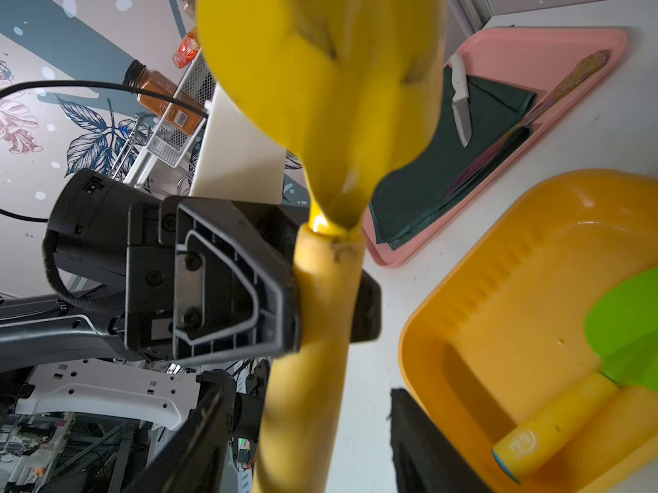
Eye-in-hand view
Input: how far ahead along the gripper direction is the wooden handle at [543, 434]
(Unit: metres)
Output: The gripper's remaining advance to be level with the wooden handle at [543, 434] is 0.064 metres.
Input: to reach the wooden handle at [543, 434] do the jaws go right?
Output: Yes
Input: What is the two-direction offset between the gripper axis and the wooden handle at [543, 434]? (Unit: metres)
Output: In the gripper's frame, pointing the fingers straight at the wooden handle at [543, 434] calls for a shift of 0.178 metres to the right and 0.121 metres down.
